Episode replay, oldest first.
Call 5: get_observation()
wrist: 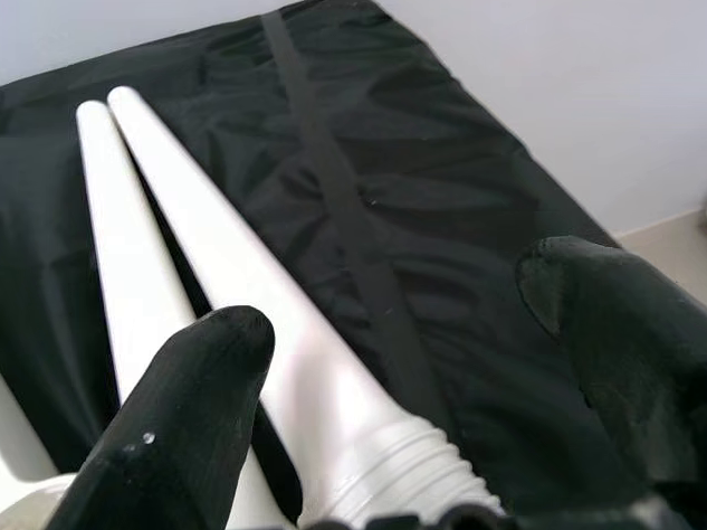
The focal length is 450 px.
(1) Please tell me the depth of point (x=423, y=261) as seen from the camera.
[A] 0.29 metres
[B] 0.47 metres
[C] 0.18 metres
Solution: [C]
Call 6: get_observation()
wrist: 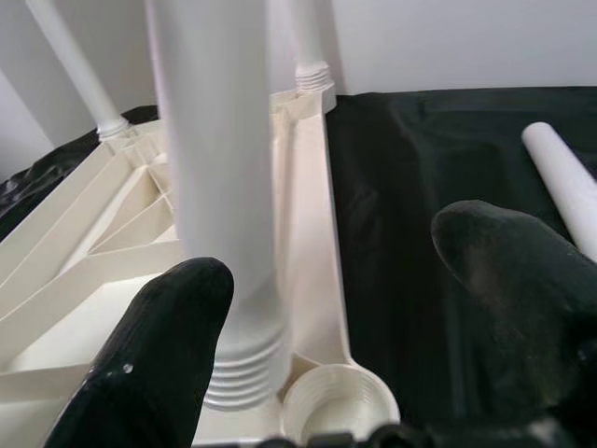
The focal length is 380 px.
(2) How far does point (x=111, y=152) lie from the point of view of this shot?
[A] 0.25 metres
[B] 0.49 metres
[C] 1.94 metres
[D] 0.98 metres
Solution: [B]
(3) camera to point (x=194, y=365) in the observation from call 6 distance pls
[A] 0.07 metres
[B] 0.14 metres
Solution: [A]
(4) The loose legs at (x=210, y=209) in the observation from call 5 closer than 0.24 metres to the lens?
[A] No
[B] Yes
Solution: [B]
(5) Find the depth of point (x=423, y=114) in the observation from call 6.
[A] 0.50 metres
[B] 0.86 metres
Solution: [A]
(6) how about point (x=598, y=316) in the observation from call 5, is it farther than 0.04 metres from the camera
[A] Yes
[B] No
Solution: [A]
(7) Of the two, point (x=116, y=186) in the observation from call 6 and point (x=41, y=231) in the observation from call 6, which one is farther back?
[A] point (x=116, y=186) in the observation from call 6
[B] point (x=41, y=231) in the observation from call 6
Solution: [A]
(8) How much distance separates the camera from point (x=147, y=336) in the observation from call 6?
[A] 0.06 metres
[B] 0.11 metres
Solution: [A]
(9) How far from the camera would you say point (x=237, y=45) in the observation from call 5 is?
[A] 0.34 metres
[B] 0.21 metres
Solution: [A]
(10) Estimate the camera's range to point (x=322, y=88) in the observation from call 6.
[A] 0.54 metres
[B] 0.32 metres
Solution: [A]
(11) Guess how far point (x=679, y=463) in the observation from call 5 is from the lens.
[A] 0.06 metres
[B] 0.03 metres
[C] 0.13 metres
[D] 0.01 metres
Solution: [A]
